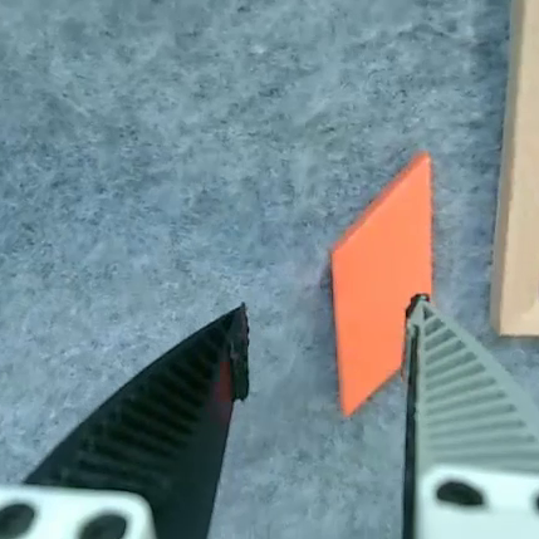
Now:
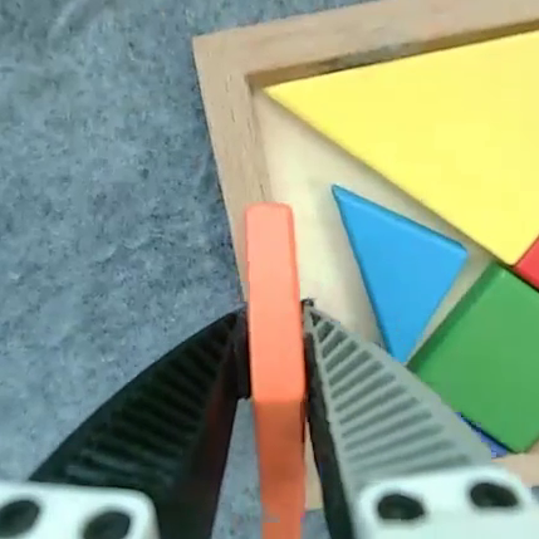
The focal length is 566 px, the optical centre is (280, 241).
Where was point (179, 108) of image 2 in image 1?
out of view
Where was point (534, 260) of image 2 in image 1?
out of view
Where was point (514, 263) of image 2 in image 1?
out of view
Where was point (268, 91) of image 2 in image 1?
out of view
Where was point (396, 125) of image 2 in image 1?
out of view
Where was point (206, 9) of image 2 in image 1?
out of view
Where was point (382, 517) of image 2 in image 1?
on the gripper
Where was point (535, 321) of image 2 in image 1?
out of view
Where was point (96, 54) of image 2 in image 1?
out of view
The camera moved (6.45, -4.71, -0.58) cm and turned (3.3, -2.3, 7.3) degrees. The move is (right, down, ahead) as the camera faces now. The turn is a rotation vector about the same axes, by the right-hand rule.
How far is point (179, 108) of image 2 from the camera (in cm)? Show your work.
Same point in image 1: out of view, so can't triangulate
Estimated depth ≈ 13.6 cm
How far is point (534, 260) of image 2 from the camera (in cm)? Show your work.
Same point in image 1: out of view, so can't triangulate
Estimated depth ≈ 12.9 cm
